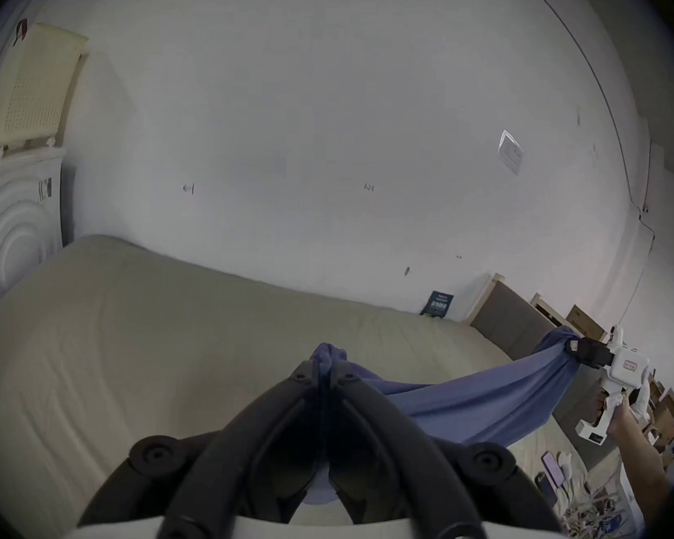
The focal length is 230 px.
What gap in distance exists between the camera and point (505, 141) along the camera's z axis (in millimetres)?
844

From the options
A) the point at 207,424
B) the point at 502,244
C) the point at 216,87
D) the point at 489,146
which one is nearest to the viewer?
the point at 207,424

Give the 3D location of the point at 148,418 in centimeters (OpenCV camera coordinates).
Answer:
(-32.6, 26.5, 26.3)

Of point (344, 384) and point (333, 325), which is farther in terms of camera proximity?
point (333, 325)

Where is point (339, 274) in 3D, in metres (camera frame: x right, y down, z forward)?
(0.011, 0.021, 0.973)

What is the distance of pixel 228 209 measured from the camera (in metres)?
0.761

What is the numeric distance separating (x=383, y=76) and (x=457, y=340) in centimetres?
117.5

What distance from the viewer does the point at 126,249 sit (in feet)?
2.078

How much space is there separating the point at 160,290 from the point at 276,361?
410mm

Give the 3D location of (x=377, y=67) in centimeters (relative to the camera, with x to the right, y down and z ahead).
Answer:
(15.5, -73.0, 63.0)

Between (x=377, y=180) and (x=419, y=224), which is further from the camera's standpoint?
(x=419, y=224)

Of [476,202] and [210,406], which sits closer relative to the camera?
[210,406]

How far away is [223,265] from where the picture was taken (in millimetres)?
844

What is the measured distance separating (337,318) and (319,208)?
1.332 ft

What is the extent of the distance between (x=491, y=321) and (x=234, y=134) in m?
1.482

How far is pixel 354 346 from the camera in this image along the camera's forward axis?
2.342ft

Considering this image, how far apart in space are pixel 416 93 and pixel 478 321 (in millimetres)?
1201

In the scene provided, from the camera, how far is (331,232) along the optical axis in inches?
34.80

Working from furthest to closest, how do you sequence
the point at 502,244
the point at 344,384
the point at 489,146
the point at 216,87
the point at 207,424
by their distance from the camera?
the point at 502,244
the point at 489,146
the point at 216,87
the point at 207,424
the point at 344,384

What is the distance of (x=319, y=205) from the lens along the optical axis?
0.828 metres

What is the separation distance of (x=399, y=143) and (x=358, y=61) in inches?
13.80

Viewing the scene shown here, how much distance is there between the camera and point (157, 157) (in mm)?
610

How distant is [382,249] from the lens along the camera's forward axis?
38.05 inches
